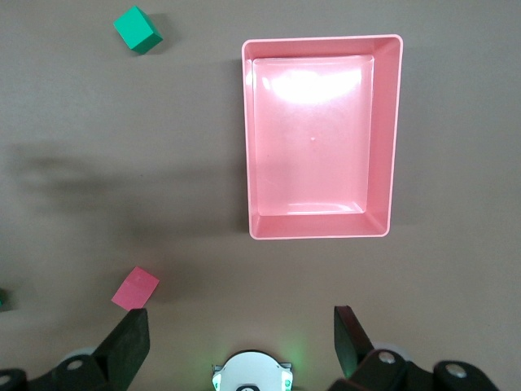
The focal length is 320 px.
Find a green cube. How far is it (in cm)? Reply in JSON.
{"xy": [134, 26], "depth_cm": 51.1}
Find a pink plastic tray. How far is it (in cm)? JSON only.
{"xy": [321, 95], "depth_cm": 57.9}
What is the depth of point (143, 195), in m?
0.638
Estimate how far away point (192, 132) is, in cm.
60.3
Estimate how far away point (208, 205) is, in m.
0.641
